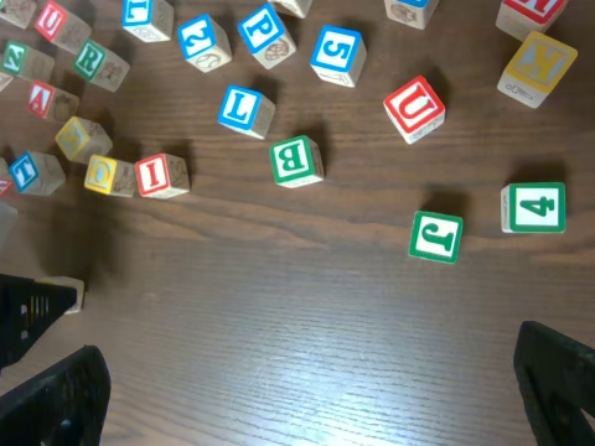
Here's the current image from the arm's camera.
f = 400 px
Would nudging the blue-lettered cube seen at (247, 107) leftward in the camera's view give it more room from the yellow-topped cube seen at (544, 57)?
Yes
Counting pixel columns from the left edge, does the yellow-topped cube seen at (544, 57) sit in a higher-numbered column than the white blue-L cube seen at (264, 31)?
Yes
